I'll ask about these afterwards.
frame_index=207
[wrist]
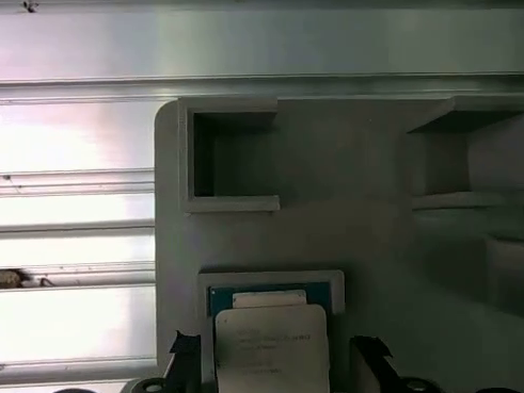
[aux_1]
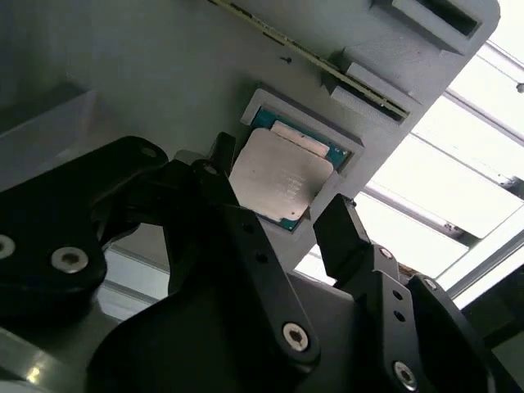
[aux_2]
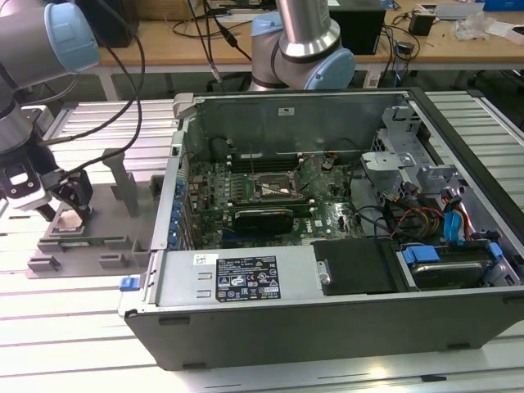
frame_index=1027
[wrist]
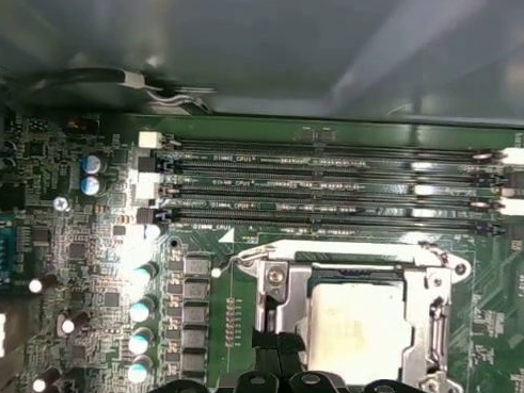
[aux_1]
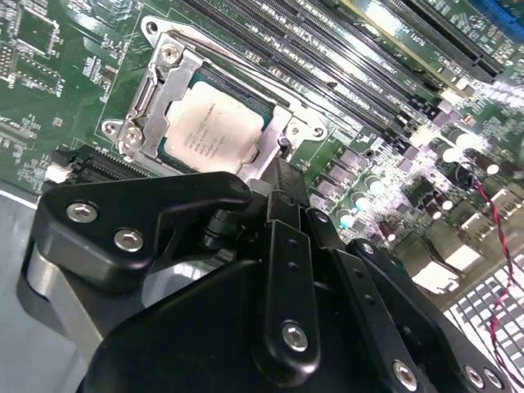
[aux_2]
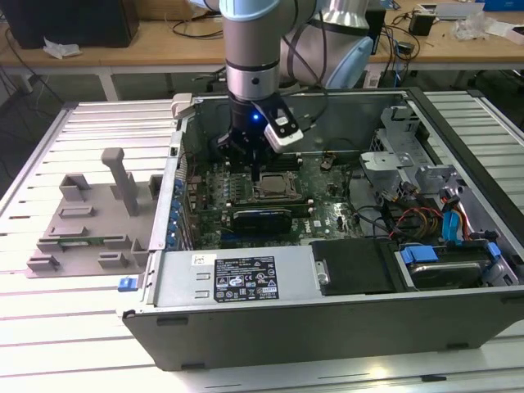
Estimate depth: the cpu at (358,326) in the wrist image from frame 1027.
Along the camera's viewing axis, the cpu at (358,326) in the wrist image from frame 1027 is 7.2 inches out.
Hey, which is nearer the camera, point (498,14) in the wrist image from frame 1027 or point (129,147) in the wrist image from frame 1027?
Of point (129,147) in the wrist image from frame 1027 and point (498,14) in the wrist image from frame 1027, the one nearer the lens is point (498,14) in the wrist image from frame 1027.
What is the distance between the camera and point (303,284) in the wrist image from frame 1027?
The distance between the camera and point (303,284) in the wrist image from frame 1027 comes out to 7.2 inches.
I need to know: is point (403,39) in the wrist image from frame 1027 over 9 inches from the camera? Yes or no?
No.
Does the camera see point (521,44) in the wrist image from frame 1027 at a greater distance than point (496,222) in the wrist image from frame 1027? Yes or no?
No.
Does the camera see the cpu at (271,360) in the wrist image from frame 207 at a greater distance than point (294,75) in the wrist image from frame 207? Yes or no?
No.
